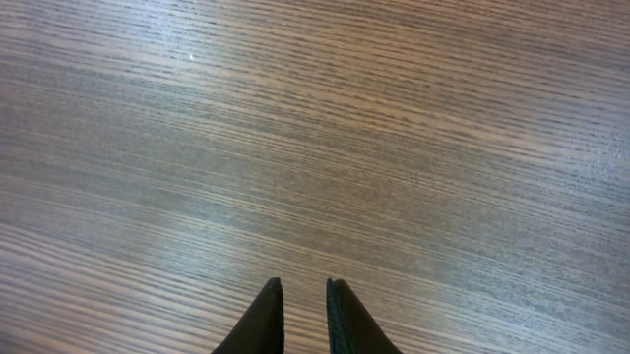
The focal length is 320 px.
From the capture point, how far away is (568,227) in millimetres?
174

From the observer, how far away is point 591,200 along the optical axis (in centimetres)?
16.9

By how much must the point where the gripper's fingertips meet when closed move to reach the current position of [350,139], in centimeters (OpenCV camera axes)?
(2.2, -5.5, 8.3)

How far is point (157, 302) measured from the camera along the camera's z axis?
0.744ft

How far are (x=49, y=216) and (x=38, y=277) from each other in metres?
0.055

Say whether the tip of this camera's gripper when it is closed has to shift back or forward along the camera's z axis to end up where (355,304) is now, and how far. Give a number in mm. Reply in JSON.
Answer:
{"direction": "back", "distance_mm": 21}

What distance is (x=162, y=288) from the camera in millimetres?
223

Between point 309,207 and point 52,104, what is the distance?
172 millimetres

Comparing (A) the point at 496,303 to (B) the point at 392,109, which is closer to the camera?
(B) the point at 392,109

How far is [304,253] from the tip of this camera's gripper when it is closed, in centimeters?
10.6

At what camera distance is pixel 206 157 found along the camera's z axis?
192mm

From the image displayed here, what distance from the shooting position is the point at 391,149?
17.6 cm

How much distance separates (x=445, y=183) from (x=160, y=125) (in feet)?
0.553

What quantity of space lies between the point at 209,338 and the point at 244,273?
6.4cm

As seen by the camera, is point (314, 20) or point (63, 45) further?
point (63, 45)

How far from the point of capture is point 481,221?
0.180 m

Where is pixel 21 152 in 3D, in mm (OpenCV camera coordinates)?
(-192, -15, 209)

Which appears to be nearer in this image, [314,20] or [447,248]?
[314,20]

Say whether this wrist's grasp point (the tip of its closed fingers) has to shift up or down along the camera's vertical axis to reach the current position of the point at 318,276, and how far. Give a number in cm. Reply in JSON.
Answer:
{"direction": "down", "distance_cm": 2.9}

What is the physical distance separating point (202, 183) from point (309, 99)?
3.30 inches

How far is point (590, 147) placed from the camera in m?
0.162

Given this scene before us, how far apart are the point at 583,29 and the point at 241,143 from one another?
180 mm

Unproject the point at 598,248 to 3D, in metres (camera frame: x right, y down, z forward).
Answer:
(0.159, 0.040, 0.175)

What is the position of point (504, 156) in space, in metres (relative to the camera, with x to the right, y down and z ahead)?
(0.103, -0.010, 0.169)

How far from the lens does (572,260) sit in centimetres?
17.9
